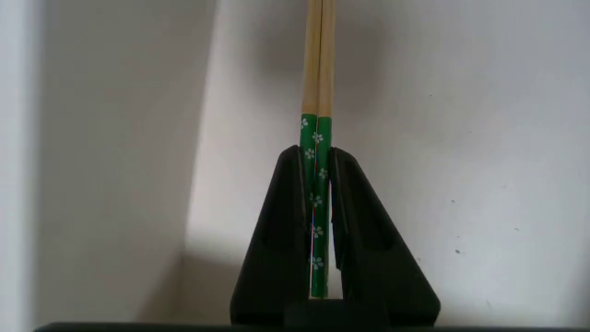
Q1. Pixel [31, 289] is how far from the camera? Reply in plain English.
A1. The range from the camera to pixel [31, 289] is 11.9 centimetres.

Q2. What's the range from the camera to pixel [82, 45]? Reply in plain English.
A2. Pixel [82, 45] is at a depth of 11.6 centimetres.

Q3. Pixel [393, 307] is how far from the camera? Reply in plain English.
A3. Looking through the camera, pixel [393, 307] is about 6.7 centimetres away.

Q4. What's the distance to pixel [478, 21] from the camera position? Reply in plain English.
A4. Judging by eye, pixel [478, 21] is 20.6 centimetres from the camera.

Q5. Please compare pixel [142, 302] and pixel [36, 220] and say which is nearer to the camera. Reply in plain English.
A5. Pixel [142, 302] and pixel [36, 220] differ in depth, and the closer of them is pixel [36, 220].

Q6. For this image, determine the depth of pixel [194, 141]. Reply in plain English.
A6. The estimated depth of pixel [194, 141] from the camera is 23.4 centimetres.

